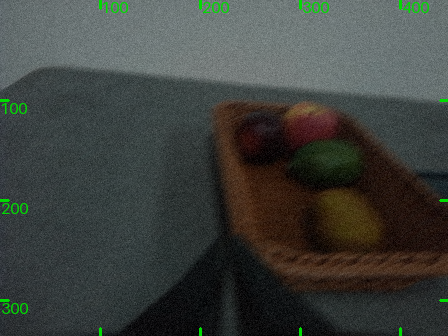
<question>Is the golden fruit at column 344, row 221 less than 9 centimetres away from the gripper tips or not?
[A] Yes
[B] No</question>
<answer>[B]</answer>
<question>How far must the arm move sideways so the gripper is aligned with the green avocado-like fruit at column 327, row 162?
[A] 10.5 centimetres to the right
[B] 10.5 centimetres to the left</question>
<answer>[A]</answer>
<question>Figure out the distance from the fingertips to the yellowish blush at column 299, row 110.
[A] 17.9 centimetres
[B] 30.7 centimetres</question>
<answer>[B]</answer>
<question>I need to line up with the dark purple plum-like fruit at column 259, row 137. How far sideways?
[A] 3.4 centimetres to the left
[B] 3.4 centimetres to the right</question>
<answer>[B]</answer>
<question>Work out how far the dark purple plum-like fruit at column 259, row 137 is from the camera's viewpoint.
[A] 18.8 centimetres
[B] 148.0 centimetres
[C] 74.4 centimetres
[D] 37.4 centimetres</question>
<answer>[D]</answer>
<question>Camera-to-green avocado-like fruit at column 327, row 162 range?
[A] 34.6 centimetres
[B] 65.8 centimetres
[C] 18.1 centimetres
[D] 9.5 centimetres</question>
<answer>[A]</answer>
